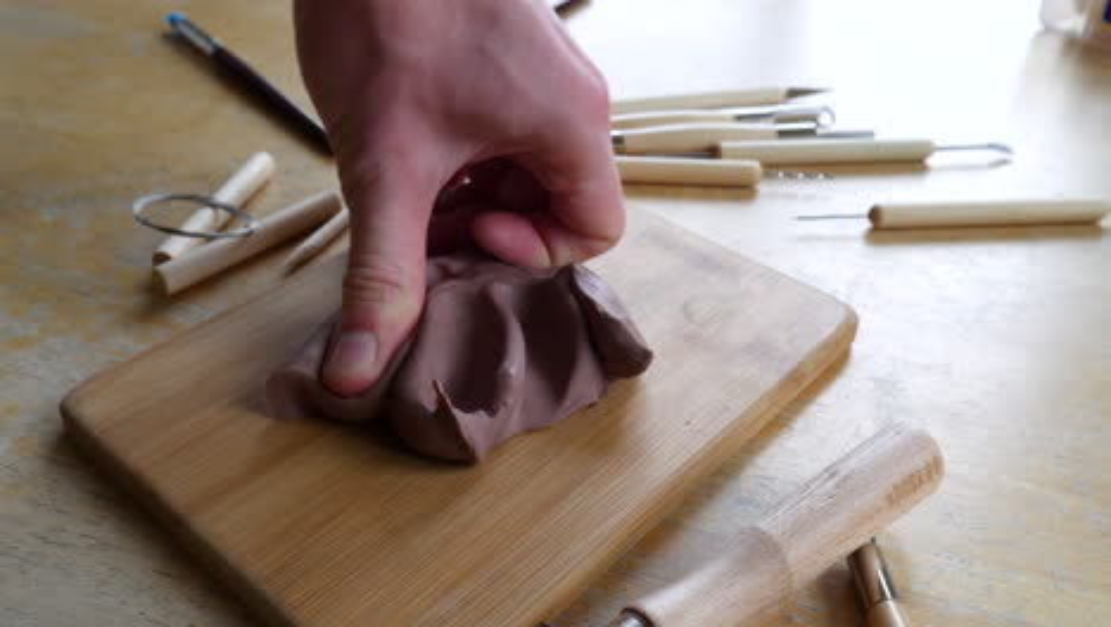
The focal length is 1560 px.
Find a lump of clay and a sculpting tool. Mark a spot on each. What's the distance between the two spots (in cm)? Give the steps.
Lump of clay: at (480, 357), depth ~ 45.8 cm
Sculpting tool: at (843, 150), depth ~ 60.7 cm
Gap across the image ~ 15.4 cm
Depth gap = 60.7 - 45.8 = 14.9 cm
Total distance = sqrt(gap across the image**2 + depth gap**2) = sqrt(15.4**2 + 14.9**2) = 21.4 cm
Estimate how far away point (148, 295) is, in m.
0.518
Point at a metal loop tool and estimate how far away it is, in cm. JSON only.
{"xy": [202, 203], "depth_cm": 55.4}
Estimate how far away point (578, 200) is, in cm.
48.4
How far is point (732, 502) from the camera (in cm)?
45.0
